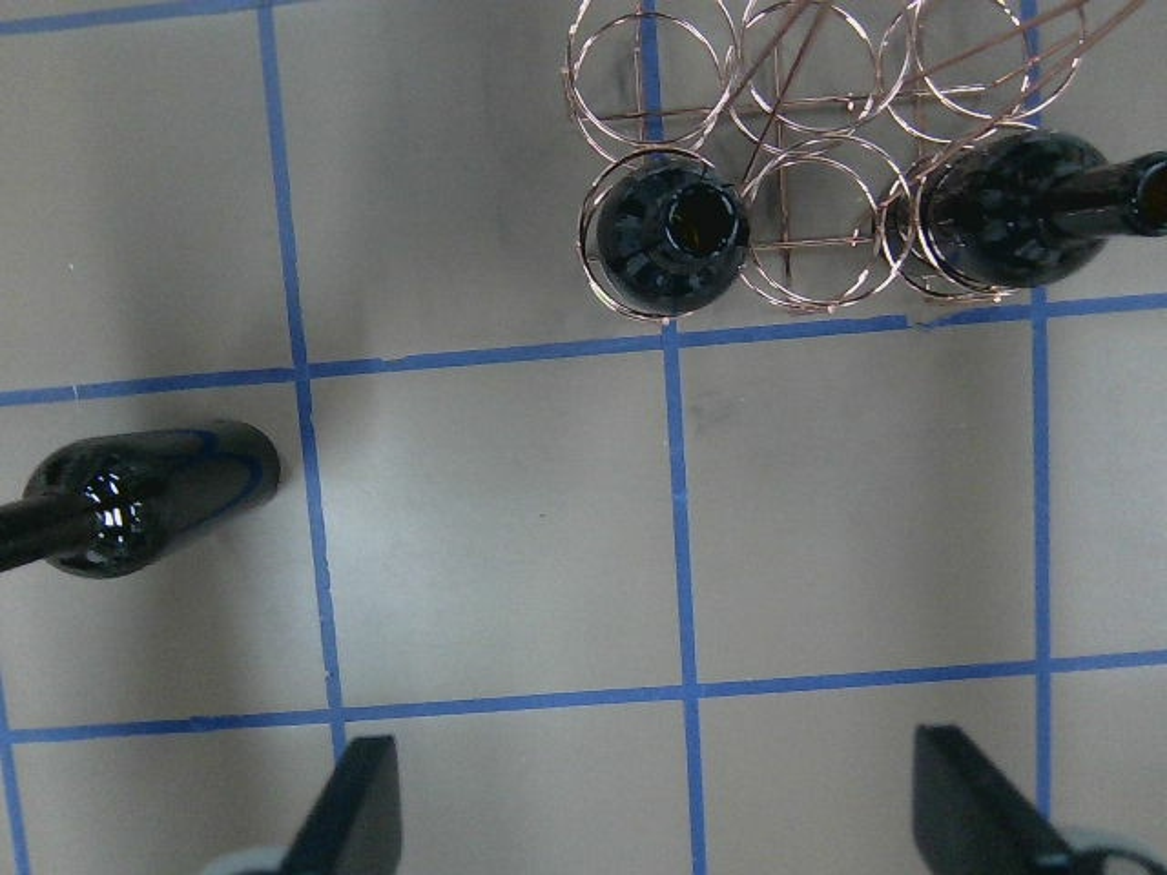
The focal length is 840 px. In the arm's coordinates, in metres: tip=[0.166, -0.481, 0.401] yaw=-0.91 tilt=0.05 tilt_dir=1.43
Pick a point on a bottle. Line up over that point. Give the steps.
Bottle: pixel (106, 505)
Where the gripper would land: (630, 492)
Gap right in the image: about -0.248 m
Gap up in the image: about 0.017 m
Image right, in the arm's axes = (cos(yaw), sin(yaw)) = (cos(-0.91), sin(-0.91)) = (0.614, -0.790)
Image up, in the arm's axes = (-sin(yaw), cos(yaw)) = (0.790, 0.614)
Move = gap right * image right + gap up * image up = -0.248 * (0.614, -0.790) + 0.017 * (0.790, 0.614) = (-0.139, 0.206) m
New position = tip + move = (0.166, -0.481) + (-0.139, 0.206) = (0.027, -0.275) m
Length of the move = sqrt((-0.139)^2 + 0.206^2) = 0.249 m
Lined up already (within 0.02 m)? 0.249 >= 0.02, so no
